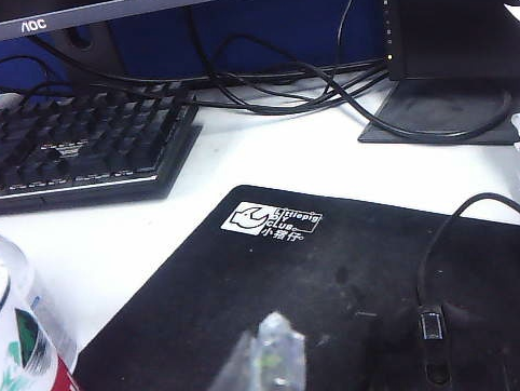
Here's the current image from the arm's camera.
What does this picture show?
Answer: It shows a computer desk with a keyboard, a mouse on a mouse pad, monitor parts and loose cables.
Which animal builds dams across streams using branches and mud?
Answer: The beaver
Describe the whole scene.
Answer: A white desk holds a black keyboard on the left and a large black mouse pad with a white logo in the front. A black mouse with a cable sits on the right side of the pad, and part of an AOC monitor and several black cables are at the back. Clear gripper tips show at the bottom edge, and part of a container with a white, green and red design is at the lower left.
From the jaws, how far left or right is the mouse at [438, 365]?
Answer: 6.4 cm to the right
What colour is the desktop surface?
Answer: The desktop is white.
